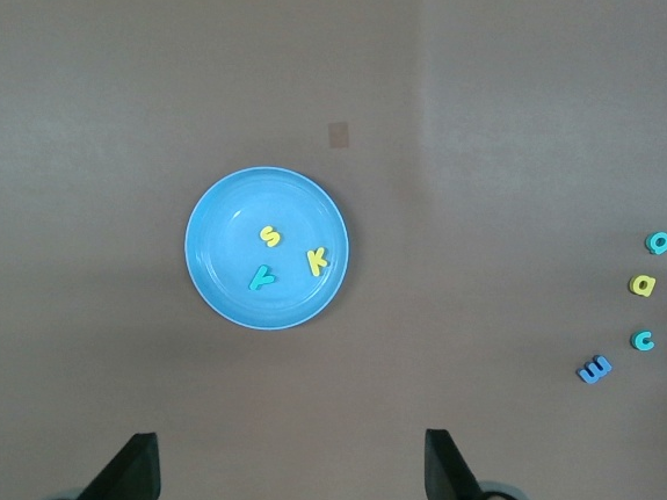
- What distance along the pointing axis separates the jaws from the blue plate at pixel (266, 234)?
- About 0.397 m along the axis.
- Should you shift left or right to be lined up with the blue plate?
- Left, judging by the image.
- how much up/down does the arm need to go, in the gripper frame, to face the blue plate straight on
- Jog 0.070 m up.
